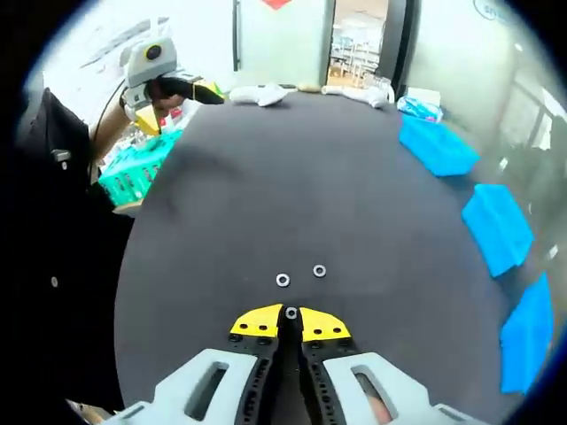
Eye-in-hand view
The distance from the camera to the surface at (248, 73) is 119 cm.
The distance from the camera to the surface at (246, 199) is 18 cm.
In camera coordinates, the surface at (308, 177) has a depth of 20 cm.
